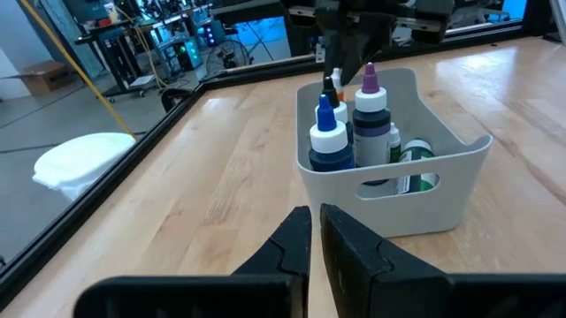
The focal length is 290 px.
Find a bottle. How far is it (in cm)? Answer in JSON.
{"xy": [331, 154], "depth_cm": 21.4}
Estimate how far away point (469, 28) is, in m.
0.653
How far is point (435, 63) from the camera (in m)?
0.561
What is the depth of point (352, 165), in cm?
22.5
